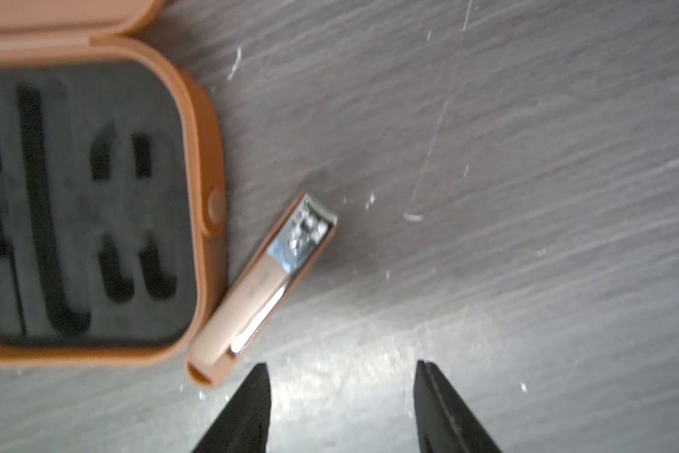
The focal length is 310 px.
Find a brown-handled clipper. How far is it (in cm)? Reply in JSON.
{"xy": [302, 232], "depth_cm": 11.9}
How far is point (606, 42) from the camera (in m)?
0.113
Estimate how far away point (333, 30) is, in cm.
11.7
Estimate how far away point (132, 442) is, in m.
0.139
